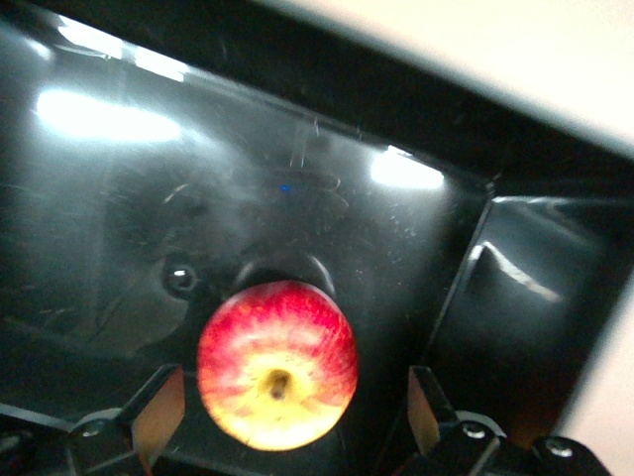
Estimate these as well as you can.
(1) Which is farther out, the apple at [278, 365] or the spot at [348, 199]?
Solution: The spot at [348, 199]
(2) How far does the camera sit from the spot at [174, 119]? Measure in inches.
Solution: 7.8in
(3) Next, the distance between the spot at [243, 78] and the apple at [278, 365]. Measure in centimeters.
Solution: 13.7cm
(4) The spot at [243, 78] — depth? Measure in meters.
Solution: 0.190m
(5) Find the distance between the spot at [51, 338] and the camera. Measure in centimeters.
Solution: 21.4cm
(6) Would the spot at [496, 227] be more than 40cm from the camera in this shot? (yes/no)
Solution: No
